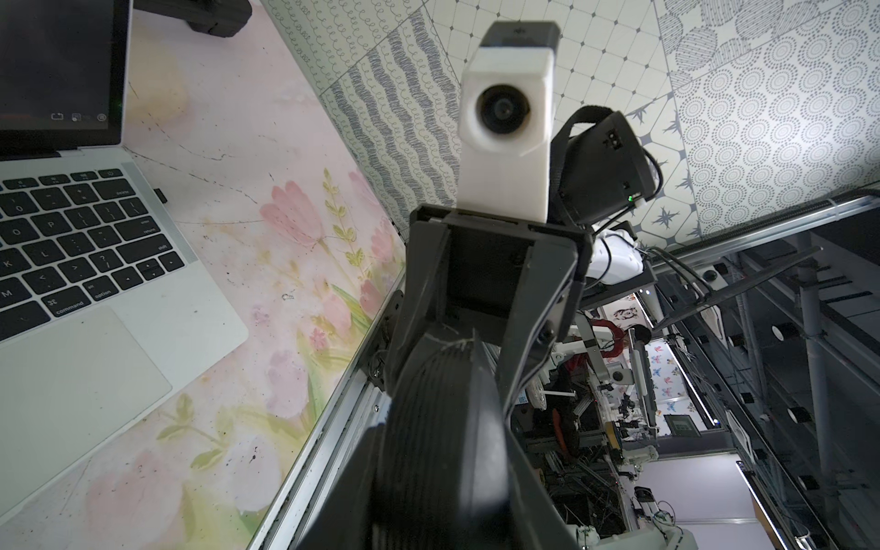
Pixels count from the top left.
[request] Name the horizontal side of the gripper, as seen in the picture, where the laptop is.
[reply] left
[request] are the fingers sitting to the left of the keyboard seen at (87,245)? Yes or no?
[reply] no
